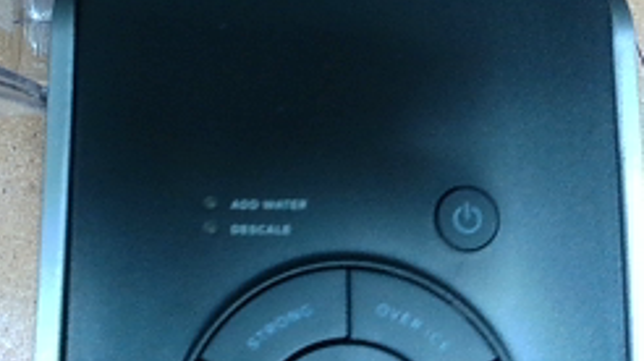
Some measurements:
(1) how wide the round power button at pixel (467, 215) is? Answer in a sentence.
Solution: A grasp on the round power button at pixel (467, 215) requires a jaw opening of about 12 millimetres.
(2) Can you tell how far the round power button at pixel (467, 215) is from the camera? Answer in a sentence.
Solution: The round power button at pixel (467, 215) has a depth from the camera of 157 millimetres.
